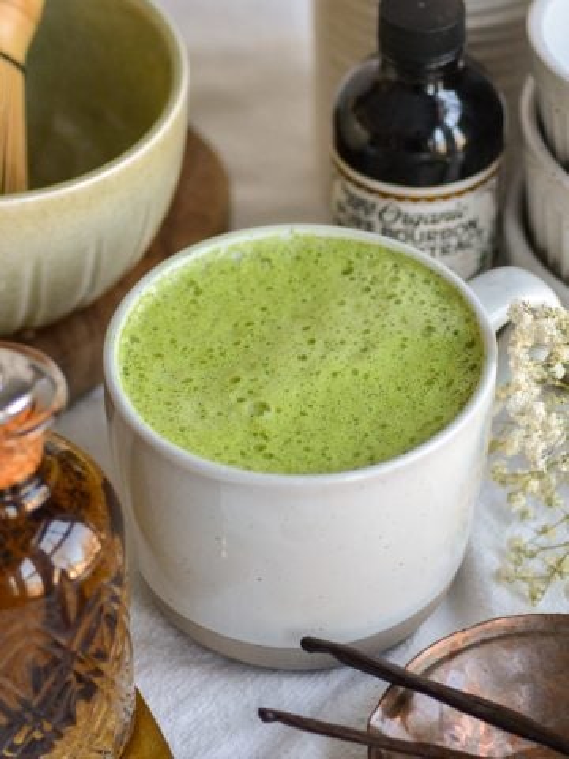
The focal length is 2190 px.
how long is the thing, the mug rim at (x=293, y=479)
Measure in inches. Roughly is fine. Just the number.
4

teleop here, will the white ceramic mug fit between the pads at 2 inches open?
No.

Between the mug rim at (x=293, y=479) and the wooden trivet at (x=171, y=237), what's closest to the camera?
mug rim

